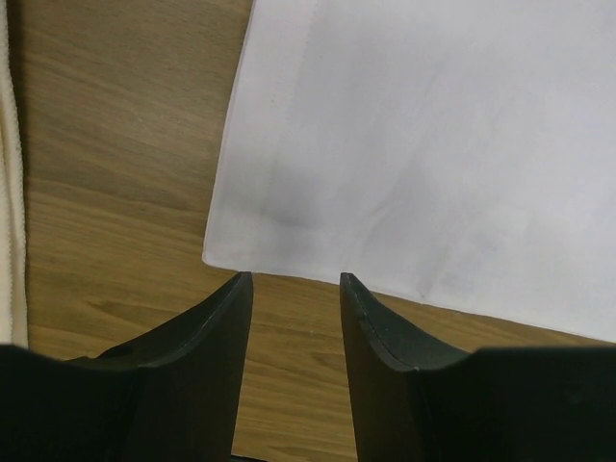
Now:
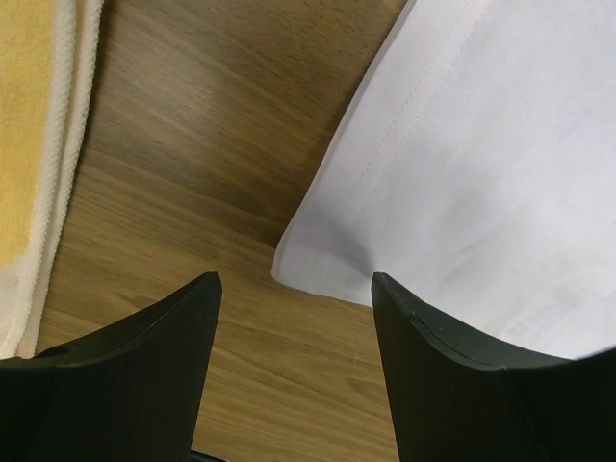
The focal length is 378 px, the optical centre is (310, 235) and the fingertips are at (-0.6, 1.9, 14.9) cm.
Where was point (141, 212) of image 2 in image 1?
[87, 224]
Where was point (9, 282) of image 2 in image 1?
out of view
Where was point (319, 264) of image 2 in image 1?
[244, 244]
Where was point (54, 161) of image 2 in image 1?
[2, 190]
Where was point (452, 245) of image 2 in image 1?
[362, 208]
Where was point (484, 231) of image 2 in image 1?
[387, 190]
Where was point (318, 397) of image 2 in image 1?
[289, 376]
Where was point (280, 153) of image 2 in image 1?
[186, 152]
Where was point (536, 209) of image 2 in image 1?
[427, 161]
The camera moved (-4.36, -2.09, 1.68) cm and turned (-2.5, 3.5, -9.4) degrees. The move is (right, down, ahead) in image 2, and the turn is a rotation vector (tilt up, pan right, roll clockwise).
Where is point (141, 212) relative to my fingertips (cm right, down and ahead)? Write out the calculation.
Same point in image 1: (87, 224)
Lens distortion: small
Corrected for the turn = (87, 224) rotated by (2.5, -3.5, 9.4) degrees = (60, 167)
Parallax in x = 60 - 141 = -81 px
Pixels from centre = 60 - 310 = -250 px
Depth = (focal length * move right - pixels from centre * move ahead) / parallax = (378 * (-4.36) - (-250) * 1.68) / (-81) = (-1648.08 - (-420)) / (-81) = -1228.08 / (-81) = 15.2 cm
Right of the camera = (x - centre x) * depth / focal length = (141 - 310) * 15.2 / 378 = -6.8 cm
Down from the camera = (y - centre y) * depth / focal length = (212 - 235) * 15.2 / 378 = -0.9 cm
From the fingertips = (right, down, depth) - fingertips = (-6.8, -0.9, 15.2) - (-0.6, 1.9, 14.9) = (-6.2, -2.8, 0.3) cm
Would closing now pinch that exact spot? no
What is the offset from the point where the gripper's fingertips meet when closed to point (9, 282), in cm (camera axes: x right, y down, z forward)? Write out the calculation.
Same point in image 1: out of view, so can't triangulate
Depth by eye ≈ 15.3 cm
Right of the camera ≈ -12.4 cm
Down from the camera ≈ 1.9 cm
From the fingertips = (right, down, depth) - fingertips = (-12.4, 1.9, 15.3) - (-0.6, 1.9, 14.9) = (-11.8, 0.0, 0.4) cm
Would closing now pinch that exact spot? no
